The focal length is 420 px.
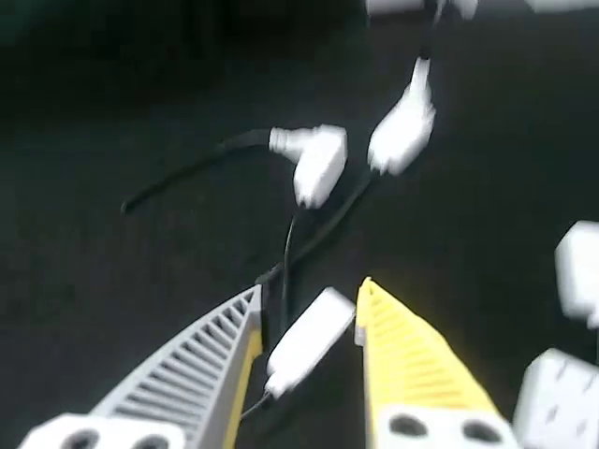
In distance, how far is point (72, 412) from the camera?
225 mm

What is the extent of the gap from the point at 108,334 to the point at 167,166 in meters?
0.128

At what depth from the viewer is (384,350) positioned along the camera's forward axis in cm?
9.7

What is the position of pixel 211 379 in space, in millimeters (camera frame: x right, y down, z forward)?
(-16, 33, 89)

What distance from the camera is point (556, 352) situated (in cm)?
22.4

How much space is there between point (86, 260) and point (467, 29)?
1.243 feet

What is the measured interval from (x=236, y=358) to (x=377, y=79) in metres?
0.316

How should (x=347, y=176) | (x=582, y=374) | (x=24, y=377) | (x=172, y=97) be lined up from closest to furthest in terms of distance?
1. (x=582, y=374)
2. (x=24, y=377)
3. (x=347, y=176)
4. (x=172, y=97)

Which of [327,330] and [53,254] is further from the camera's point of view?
[53,254]

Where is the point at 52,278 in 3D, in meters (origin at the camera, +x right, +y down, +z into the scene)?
(-0.149, 0.037, 0.270)

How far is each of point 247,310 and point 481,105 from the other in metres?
0.300

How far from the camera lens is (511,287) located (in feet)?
0.808

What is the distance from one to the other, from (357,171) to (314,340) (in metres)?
0.134

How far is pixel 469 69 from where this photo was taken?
363mm

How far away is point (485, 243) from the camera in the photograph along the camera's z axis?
264 millimetres

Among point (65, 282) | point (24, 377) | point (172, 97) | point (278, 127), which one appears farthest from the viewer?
point (172, 97)

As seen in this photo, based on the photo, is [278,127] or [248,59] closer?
[278,127]

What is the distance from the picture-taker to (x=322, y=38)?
401mm

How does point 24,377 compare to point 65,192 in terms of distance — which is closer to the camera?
point 24,377

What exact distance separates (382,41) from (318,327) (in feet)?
0.946

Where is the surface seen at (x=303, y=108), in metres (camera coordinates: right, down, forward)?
(0.012, -0.090, 0.346)

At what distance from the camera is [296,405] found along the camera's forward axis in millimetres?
218

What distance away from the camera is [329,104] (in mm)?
347
